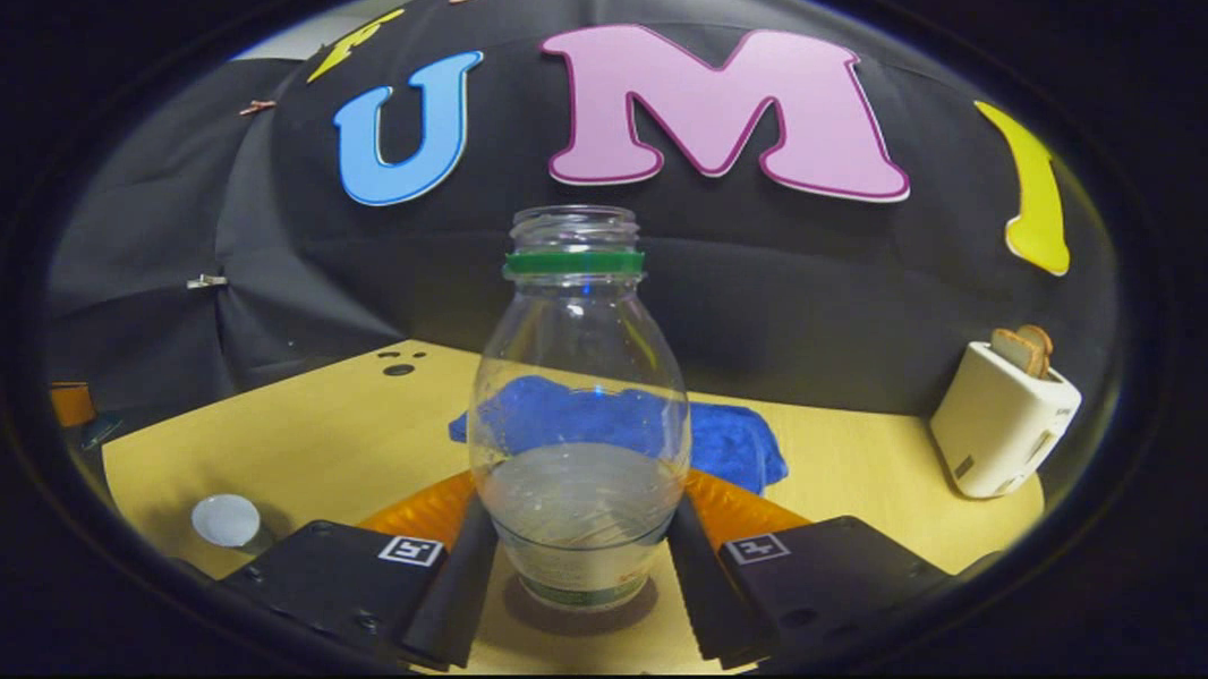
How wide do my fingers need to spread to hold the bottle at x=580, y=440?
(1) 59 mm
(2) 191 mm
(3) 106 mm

1

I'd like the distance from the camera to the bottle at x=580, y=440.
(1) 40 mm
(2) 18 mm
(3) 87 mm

3

